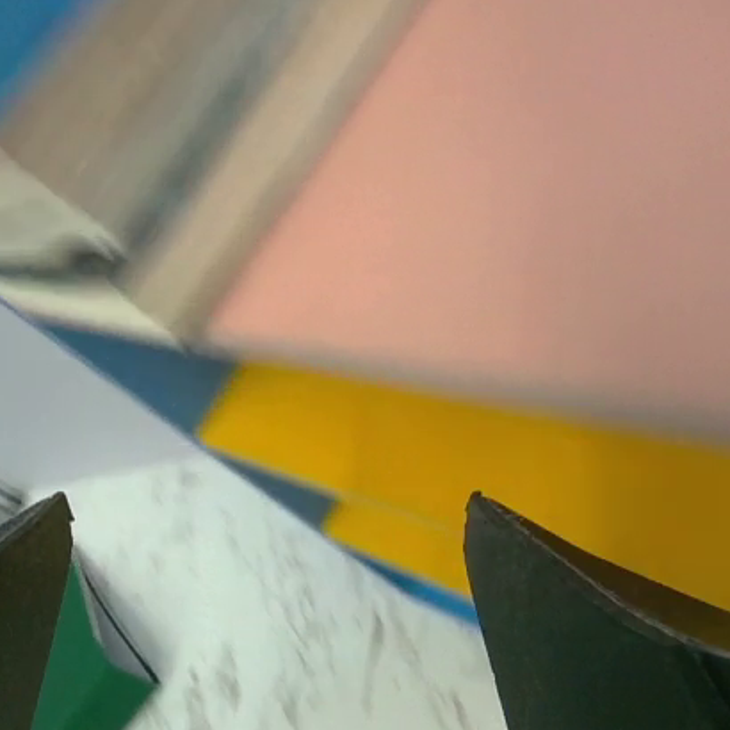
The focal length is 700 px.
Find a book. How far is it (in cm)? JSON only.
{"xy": [118, 189], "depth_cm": 19.0}
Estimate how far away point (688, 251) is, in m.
0.112
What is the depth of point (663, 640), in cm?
7.5
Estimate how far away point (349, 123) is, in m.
0.198
